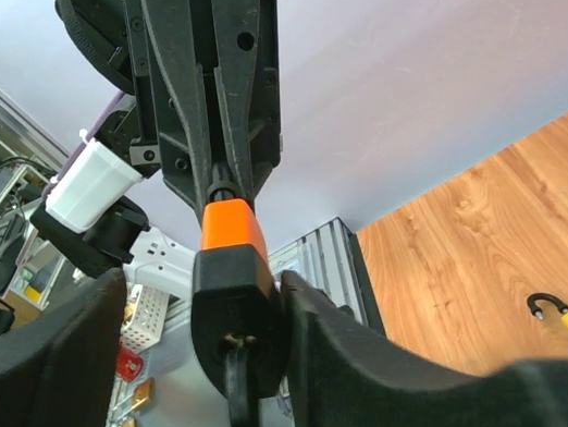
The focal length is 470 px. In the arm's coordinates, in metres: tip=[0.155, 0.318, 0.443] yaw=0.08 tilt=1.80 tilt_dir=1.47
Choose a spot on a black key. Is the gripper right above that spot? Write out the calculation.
Black key: pixel (241, 395)
Going straight down, the gripper lands: below the image
Error right in the image ≈ 0.011 m
Error up in the image ≈ -0.047 m (as if seen from straight overhead; perspective puts the point's pixel above the landing spot)
Image right, in the arm's axes = (cos(yaw), sin(yaw)) = (cos(0.08), sin(0.08)) = (0.997, 0.080)
Image up, in the arm's axes = (-sin(yaw), cos(yaw)) = (-0.080, 0.997)
Move = error right × image right + error up × image up = 0.011 × (0.997, 0.080) + (-0.047) × (-0.080, 0.997) = (0.015, -0.046) m
Goal = tip + move = (0.155, 0.318) + (0.015, -0.046) = (0.170, 0.272) m
Length of the move = √(0.015² + (-0.046)²) = 0.048 m
Lined up (within 0.02 m)? 0.048 ≥ 0.02, so no
